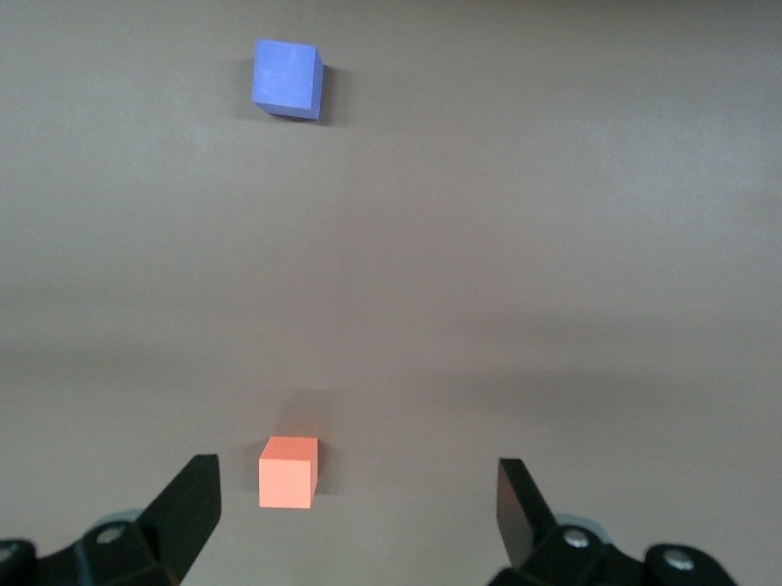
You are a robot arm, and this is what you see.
The sideways direction that takes the gripper away from the blue block at (288, 67) is right.
the on-screen vertical direction for getting the orange block at (288, 458) to the blue block at (288, 67) is up
In image terms, to be aligned with the gripper, the orange block at (288, 458) must travel to the right.
